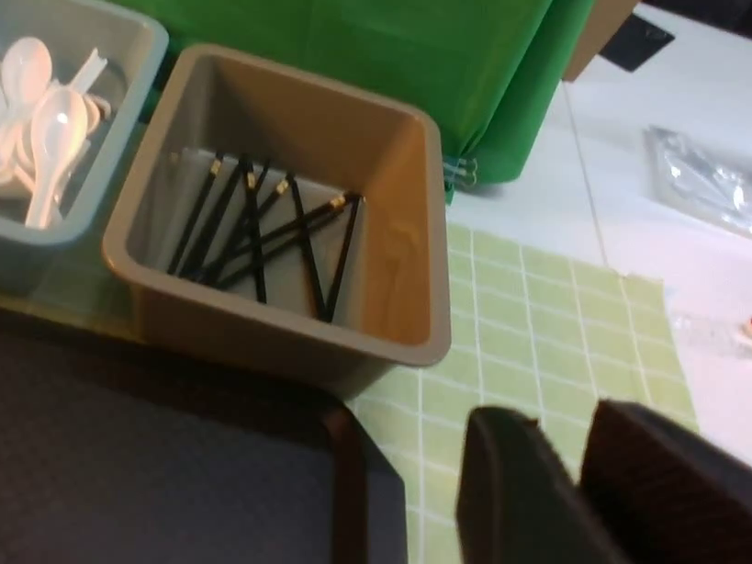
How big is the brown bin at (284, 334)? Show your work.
Actual span ≈ 23.2 cm
Opposite edges: (126, 177), (448, 269)
Span in the image = √((448 − 126)² + (269 − 177)²) = 335 px
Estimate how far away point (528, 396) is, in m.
0.634
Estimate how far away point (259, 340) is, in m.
0.529
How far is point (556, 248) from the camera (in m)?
0.785
